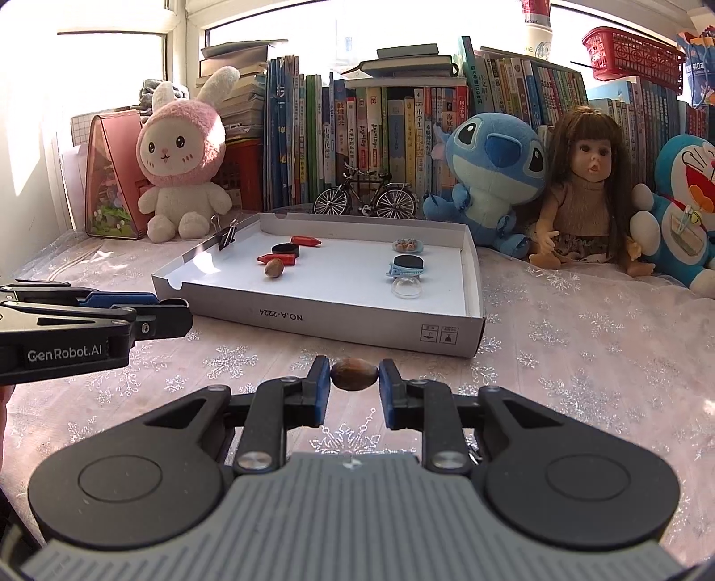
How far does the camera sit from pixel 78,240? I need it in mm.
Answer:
About 510 mm.
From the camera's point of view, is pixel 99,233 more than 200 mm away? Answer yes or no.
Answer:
Yes.
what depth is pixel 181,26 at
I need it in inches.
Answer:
About 25.4 in.
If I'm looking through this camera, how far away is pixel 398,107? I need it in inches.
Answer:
About 20.4 in.
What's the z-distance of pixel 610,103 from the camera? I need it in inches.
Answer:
About 14.4 in.
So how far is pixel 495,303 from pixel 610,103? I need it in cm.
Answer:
About 43.6 cm.
